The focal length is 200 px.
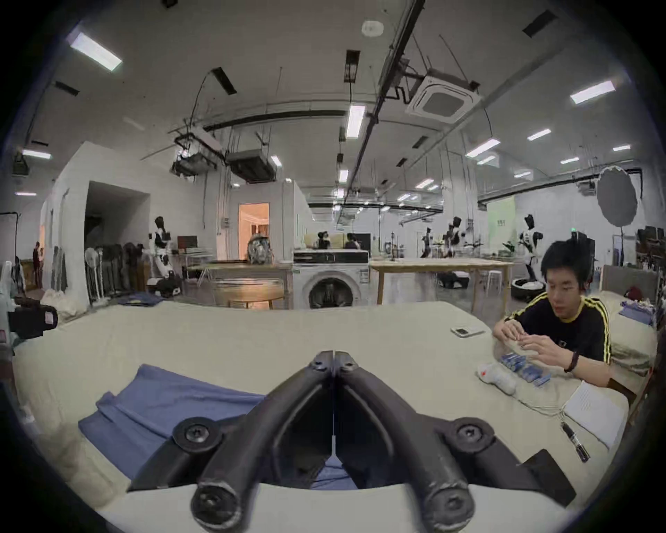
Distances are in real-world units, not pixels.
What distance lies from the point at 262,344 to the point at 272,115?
172.72 inches

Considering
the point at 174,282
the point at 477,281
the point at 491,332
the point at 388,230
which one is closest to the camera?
the point at 491,332

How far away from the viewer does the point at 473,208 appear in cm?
534.3

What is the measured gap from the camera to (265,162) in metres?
4.98

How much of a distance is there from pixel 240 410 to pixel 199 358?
273mm

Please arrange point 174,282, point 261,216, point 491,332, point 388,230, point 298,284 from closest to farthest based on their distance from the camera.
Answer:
point 491,332 → point 298,284 → point 174,282 → point 261,216 → point 388,230

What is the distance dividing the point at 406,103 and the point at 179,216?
6.17 metres

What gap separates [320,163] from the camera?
7.69 metres

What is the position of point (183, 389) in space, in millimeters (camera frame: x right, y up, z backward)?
(-344, -283, -307)

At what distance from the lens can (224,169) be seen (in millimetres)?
5310

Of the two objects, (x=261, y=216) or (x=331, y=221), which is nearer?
(x=261, y=216)

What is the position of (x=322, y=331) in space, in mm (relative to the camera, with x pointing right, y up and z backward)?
(-41, -248, -724)

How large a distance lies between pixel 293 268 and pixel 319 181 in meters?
7.49

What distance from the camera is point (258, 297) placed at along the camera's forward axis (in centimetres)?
167.0

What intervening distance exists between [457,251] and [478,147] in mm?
2765

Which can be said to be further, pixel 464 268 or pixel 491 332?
pixel 464 268

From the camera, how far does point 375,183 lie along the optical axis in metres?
8.18

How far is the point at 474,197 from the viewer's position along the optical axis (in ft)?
17.41

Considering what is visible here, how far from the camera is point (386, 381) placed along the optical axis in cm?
41.6

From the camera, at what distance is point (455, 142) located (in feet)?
16.88

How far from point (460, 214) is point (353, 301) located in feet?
19.59

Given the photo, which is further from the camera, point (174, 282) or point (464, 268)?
point (174, 282)

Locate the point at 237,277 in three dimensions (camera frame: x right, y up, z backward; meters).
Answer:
(-0.817, -0.092, -1.556)
